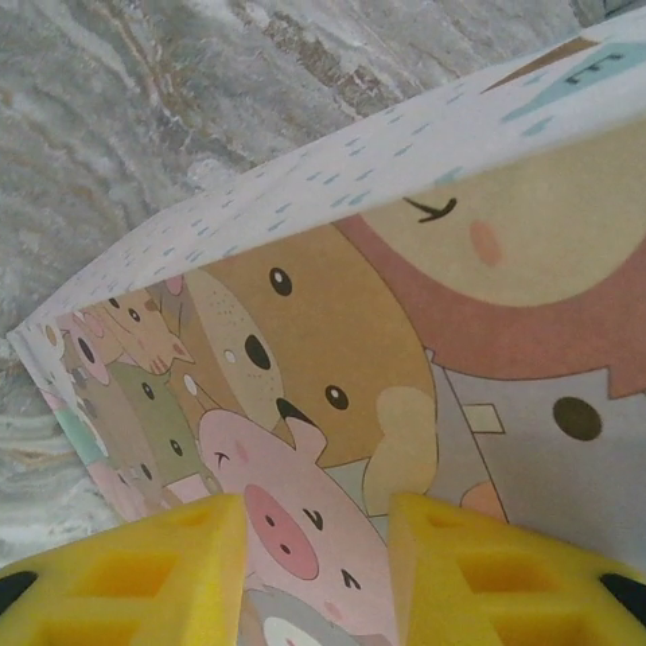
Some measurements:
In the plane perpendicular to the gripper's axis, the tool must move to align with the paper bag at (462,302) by two centimetres to the right and four centimetres up.
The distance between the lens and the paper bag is seven centimetres.
